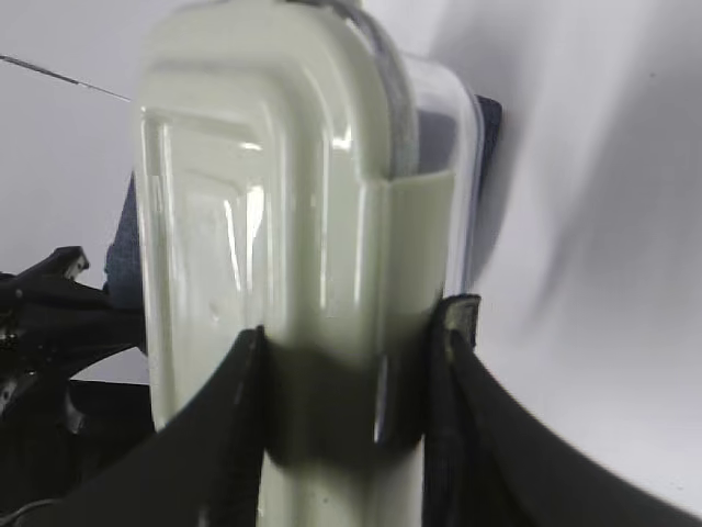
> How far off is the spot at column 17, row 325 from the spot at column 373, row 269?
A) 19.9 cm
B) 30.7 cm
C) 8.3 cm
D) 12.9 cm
B
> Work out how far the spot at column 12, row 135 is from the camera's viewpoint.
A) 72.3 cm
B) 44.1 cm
A
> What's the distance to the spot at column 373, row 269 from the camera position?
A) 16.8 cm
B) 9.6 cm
B
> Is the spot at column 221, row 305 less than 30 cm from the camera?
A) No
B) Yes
B
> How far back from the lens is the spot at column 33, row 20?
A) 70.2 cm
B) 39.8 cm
A
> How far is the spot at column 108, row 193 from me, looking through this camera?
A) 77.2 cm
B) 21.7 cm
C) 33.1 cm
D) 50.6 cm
A
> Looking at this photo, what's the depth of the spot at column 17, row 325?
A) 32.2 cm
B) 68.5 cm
A
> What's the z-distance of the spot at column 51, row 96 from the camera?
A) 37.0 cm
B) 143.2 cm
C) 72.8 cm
C
